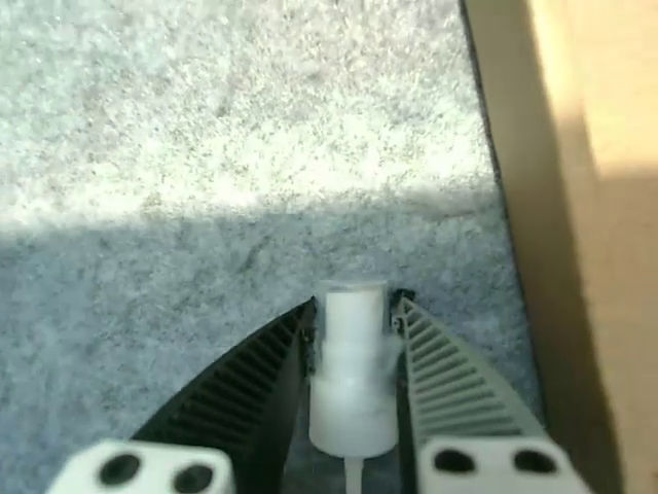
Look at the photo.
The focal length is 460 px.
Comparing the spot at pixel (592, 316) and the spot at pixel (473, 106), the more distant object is the spot at pixel (473, 106).
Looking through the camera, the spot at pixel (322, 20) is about 10.4 cm away.
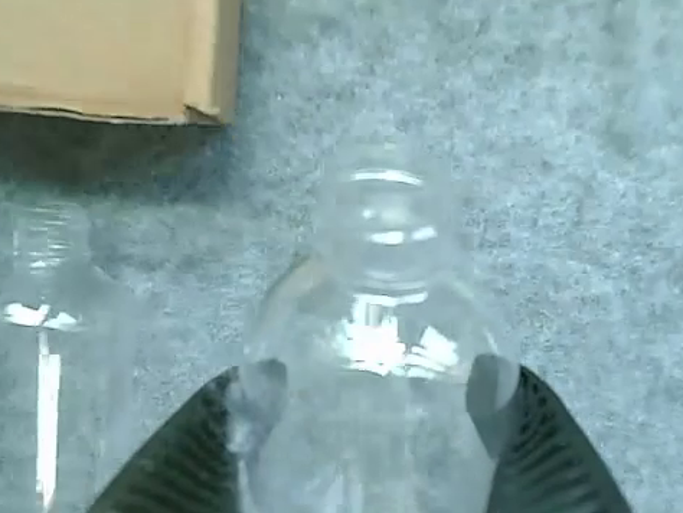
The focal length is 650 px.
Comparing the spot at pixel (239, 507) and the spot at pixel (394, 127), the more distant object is the spot at pixel (394, 127).
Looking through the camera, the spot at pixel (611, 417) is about 19.4 cm away.
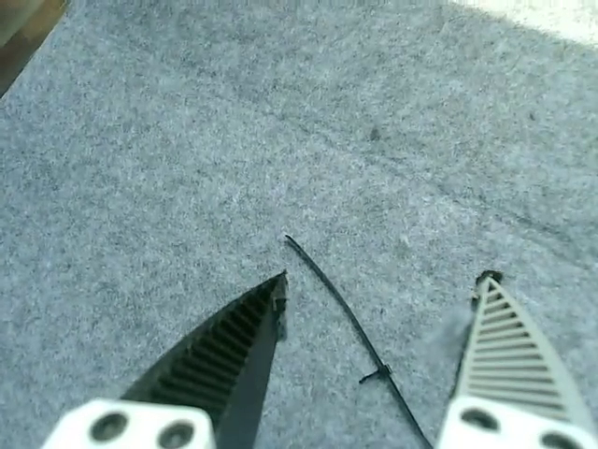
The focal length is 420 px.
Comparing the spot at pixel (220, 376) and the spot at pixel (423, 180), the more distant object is the spot at pixel (423, 180).
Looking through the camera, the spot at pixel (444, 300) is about 17.7 cm away.
